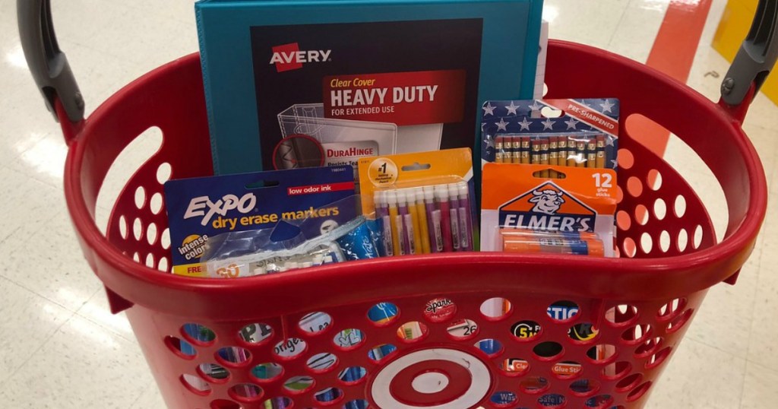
Q1. how far between pixel (x=543, y=182) and the expo dry erase marker package near (x=254, y=207)
Measure in centimetres. Round it. Tell me briefly.
A1. It comes to 26 cm.

Q2. Which is the far one, pixel (x=472, y=7) or pixel (x=653, y=270)? Tell me briefly.
A2. Pixel (x=472, y=7), by depth.

Q3. How far from the camera would you say the expo dry erase marker package near (x=254, y=207) is? Measure in centimetres. Round it. Tell me briefly.
A3. It's about 95 cm away.

Q4. How far does pixel (x=653, y=270) sit from pixel (x=395, y=169)? Measure in centimetres. Round it. Tell me briefly.
A4. Close to 29 cm.

